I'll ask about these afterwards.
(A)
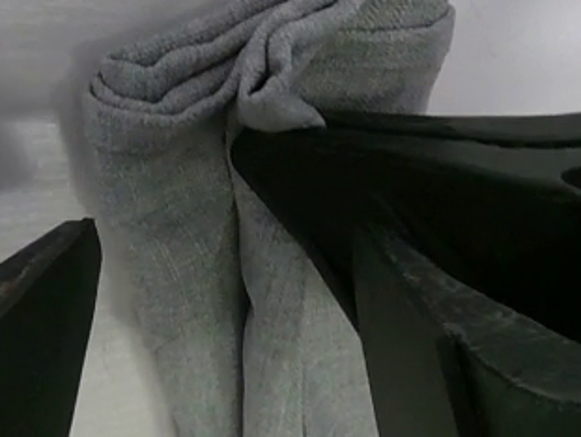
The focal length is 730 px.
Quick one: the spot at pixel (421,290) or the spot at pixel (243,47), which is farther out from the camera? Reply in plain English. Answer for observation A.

The spot at pixel (243,47) lies farther out.

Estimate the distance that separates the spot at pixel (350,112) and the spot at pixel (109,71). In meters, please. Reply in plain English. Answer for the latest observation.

0.055m

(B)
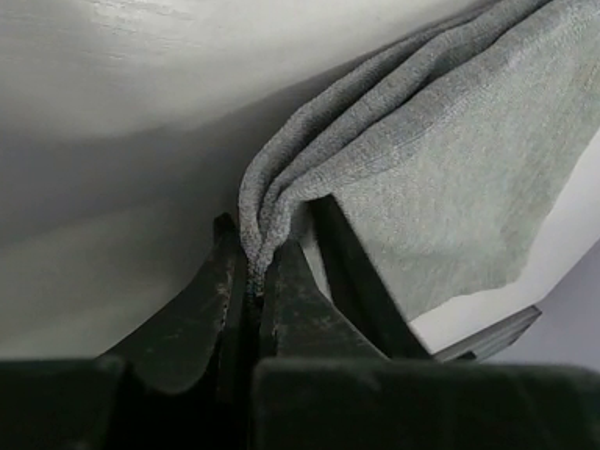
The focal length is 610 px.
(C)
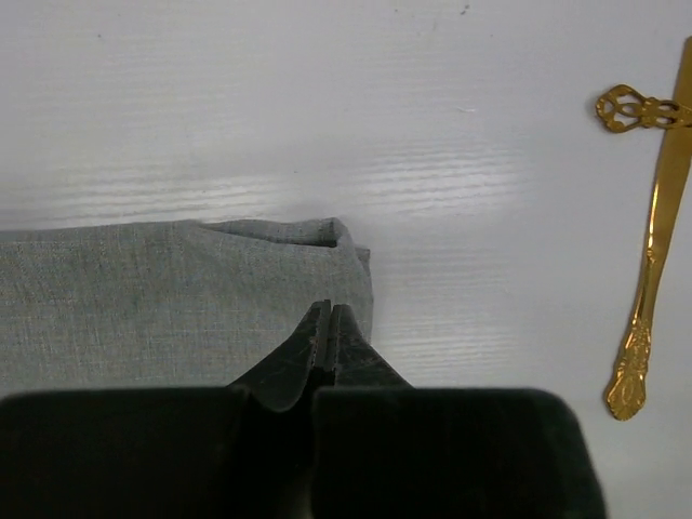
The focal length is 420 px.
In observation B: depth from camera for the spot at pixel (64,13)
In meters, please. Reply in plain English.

0.100m, roughly.

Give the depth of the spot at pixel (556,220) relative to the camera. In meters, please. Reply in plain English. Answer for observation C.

Roughly 0.240m from the viewpoint.

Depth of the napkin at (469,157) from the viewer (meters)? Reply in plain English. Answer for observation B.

0.239m or so.

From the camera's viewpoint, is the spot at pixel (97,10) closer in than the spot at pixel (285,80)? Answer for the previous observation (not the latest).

yes

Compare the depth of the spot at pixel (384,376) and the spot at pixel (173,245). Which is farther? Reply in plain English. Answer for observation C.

The spot at pixel (173,245), by depth.

